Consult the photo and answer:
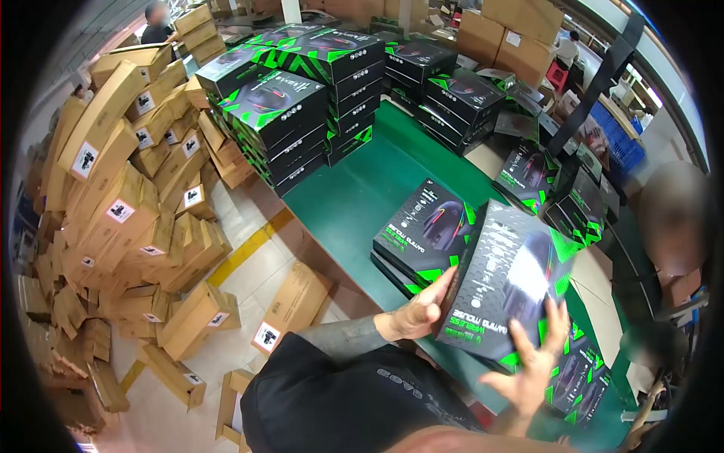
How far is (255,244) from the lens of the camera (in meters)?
1.288

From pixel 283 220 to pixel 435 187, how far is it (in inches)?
43.23

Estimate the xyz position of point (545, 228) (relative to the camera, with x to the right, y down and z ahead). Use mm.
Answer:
(232, -5, 229)

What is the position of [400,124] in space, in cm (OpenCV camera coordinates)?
(12.0, -35.8, 70.3)

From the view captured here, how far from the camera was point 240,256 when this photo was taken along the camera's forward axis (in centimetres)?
123.9

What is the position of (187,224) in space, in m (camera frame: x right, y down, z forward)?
(-0.885, -0.038, 0.913)

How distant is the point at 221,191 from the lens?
1.401 meters

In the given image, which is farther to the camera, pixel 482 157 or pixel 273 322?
pixel 273 322

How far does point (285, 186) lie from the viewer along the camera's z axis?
55.4 cm

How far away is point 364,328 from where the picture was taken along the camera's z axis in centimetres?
32.5

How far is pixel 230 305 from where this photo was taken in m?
1.049

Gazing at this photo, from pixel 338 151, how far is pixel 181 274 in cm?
108.2

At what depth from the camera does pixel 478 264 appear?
9.57 inches

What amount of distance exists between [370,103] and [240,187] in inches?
48.22

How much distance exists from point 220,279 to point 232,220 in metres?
0.380

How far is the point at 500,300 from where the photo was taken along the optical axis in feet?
0.765

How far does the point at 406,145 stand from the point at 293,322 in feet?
2.806

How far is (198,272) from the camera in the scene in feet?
3.465

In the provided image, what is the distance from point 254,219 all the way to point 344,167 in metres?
0.949
